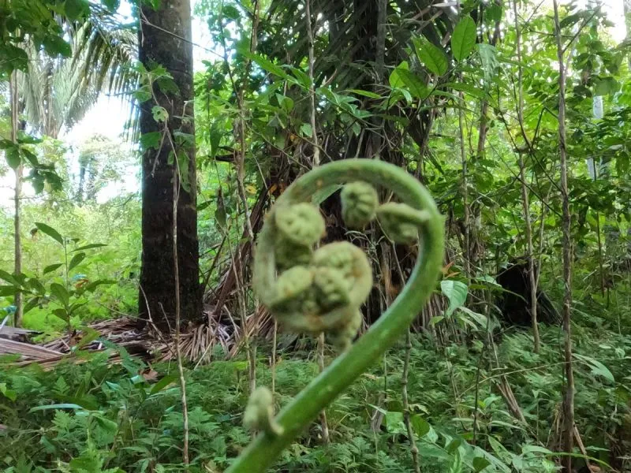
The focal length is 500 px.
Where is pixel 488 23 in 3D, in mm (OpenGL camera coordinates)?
(921, 1135, -2676)

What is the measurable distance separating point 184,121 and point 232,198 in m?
0.75

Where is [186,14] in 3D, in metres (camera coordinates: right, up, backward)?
(-0.95, 1.64, -3.71)

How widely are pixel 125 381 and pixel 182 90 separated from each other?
6.70 ft

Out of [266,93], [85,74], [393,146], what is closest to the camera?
[266,93]

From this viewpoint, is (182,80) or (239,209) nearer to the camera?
(239,209)

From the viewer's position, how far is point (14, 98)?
5.29 metres

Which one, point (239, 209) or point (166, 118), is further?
point (239, 209)

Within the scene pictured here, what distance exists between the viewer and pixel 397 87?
1613 mm

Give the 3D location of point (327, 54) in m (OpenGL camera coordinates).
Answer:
(0.08, 1.17, -3.24)

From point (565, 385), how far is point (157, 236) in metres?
2.77

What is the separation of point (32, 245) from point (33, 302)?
642cm

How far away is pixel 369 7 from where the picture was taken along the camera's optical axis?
3.27 m

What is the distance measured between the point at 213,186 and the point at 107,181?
1360 centimetres

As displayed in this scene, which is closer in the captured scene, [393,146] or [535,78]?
[393,146]

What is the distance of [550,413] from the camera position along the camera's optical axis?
2273 millimetres

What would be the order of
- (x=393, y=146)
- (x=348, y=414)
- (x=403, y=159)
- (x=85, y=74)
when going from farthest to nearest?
1. (x=85, y=74)
2. (x=403, y=159)
3. (x=393, y=146)
4. (x=348, y=414)

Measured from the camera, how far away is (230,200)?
112 inches

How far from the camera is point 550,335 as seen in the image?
11.4 ft

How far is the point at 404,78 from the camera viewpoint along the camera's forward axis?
1.38 metres

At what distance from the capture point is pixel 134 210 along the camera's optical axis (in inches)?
310

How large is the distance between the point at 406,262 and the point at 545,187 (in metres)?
1.00

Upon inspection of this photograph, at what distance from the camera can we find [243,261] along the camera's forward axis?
10.9 ft
